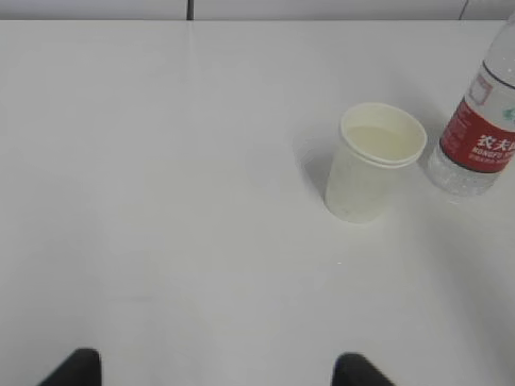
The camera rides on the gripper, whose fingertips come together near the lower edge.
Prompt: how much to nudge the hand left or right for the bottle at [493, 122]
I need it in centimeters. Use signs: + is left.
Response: -22.5

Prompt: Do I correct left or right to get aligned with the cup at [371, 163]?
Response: right

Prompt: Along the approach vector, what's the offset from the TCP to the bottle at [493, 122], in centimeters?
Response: 33.6

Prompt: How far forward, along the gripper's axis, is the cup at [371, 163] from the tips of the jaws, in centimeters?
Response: 29.3

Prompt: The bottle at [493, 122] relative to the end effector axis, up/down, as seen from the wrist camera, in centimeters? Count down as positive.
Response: -0.6

